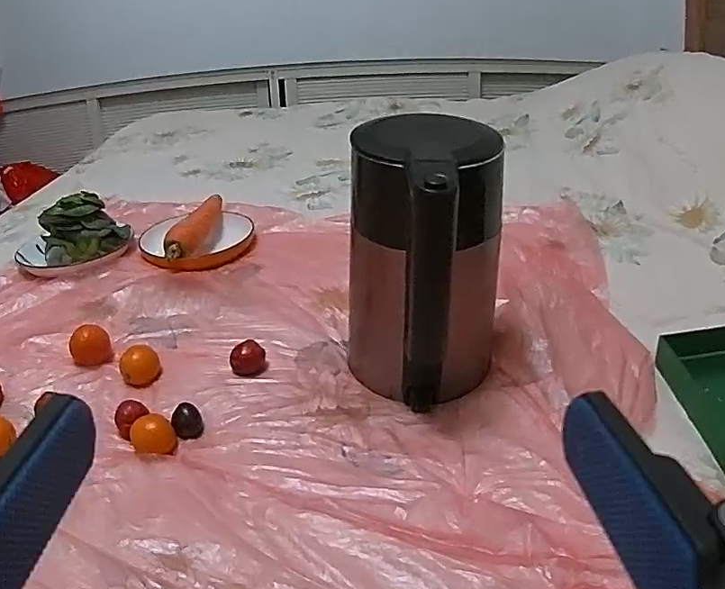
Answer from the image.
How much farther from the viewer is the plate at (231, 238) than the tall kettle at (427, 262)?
0.41 m
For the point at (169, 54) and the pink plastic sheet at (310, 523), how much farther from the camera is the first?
1.67 m
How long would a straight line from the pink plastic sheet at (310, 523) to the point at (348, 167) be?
0.86 m
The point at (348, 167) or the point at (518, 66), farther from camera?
the point at (518, 66)
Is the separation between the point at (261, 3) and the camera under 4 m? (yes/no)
yes
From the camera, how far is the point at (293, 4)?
1.96 m
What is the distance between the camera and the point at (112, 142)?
1.42 m
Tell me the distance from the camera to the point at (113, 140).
1.44 m
